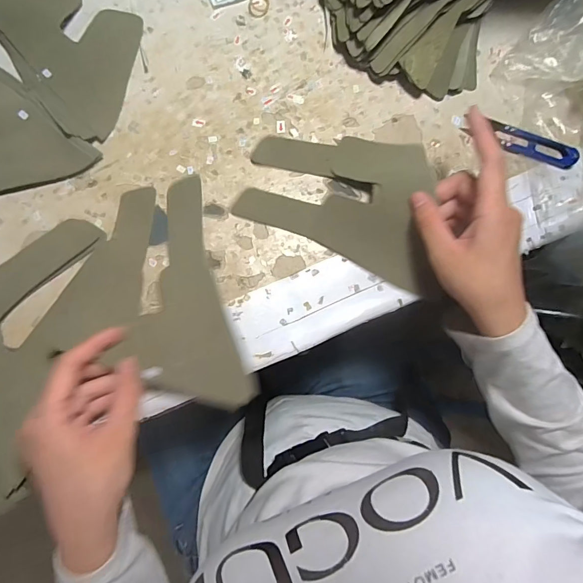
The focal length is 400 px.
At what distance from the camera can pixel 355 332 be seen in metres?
0.503

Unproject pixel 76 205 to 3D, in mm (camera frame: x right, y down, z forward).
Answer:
(-184, -74, 328)

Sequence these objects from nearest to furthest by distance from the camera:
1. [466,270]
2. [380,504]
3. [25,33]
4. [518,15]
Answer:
[380,504] < [466,270] < [25,33] < [518,15]

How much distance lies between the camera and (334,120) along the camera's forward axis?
0.356 metres

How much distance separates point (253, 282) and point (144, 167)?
13.9cm

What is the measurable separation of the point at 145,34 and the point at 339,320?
31.3cm

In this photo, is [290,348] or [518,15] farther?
[518,15]

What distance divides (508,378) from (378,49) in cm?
29.6

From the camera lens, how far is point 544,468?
1.123ft

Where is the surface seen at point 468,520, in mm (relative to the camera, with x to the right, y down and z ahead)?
(85, 110, 205)

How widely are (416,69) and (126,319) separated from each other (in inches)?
12.97

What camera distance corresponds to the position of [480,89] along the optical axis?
371 mm

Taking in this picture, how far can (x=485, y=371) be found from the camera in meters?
0.334

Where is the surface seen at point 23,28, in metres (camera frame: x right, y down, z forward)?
(-0.237, -0.233, 0.328)

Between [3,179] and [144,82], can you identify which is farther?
[144,82]

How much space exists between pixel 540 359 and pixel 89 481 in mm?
311

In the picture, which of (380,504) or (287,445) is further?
(287,445)

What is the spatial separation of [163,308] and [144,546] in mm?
174

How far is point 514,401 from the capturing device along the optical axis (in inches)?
12.86

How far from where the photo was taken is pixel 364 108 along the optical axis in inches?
14.20

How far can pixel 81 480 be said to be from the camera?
23.7 centimetres

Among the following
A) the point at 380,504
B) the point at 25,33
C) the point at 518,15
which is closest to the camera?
the point at 380,504

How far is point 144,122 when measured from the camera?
341 mm
